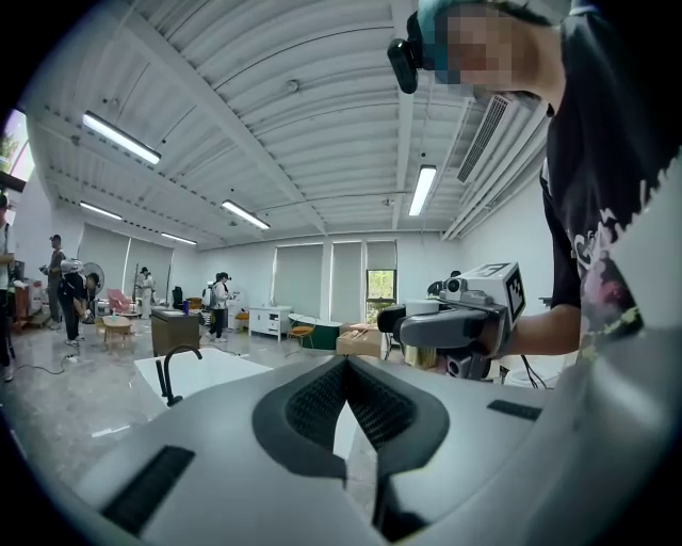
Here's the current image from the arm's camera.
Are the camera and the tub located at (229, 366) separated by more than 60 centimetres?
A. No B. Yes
B.
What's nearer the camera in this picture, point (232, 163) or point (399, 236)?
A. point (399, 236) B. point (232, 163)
B.
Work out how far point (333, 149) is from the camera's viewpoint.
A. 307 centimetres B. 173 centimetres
B.
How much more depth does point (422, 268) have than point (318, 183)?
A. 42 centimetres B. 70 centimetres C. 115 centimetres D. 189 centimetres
C.
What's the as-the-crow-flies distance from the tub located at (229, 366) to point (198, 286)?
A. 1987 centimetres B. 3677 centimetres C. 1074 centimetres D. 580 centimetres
D.
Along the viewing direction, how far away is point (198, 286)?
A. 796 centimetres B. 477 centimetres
B.
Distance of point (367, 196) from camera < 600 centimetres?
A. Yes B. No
A.
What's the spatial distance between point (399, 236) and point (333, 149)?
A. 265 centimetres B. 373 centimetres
A.
